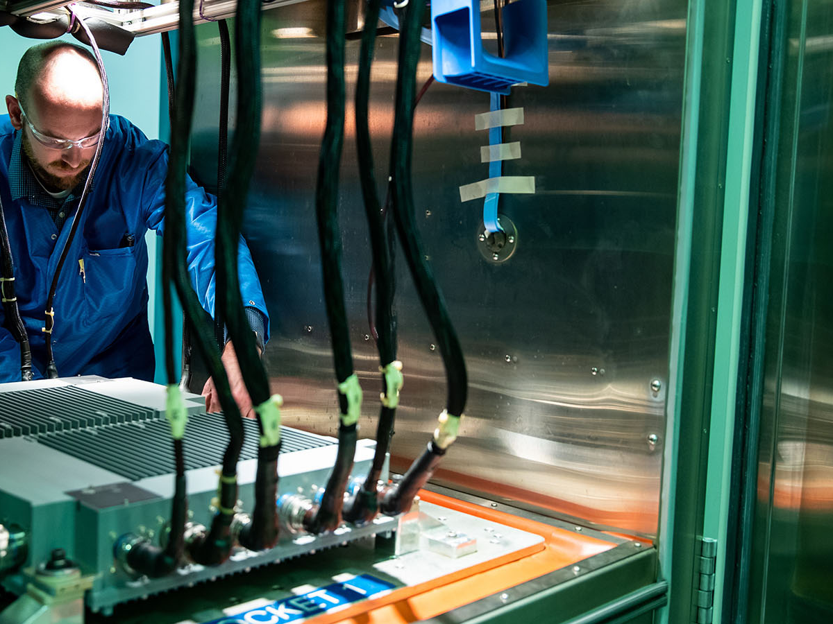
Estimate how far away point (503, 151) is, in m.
1.081
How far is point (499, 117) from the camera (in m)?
1.080
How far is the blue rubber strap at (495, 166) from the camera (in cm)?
109.1
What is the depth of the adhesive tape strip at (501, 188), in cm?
108.7
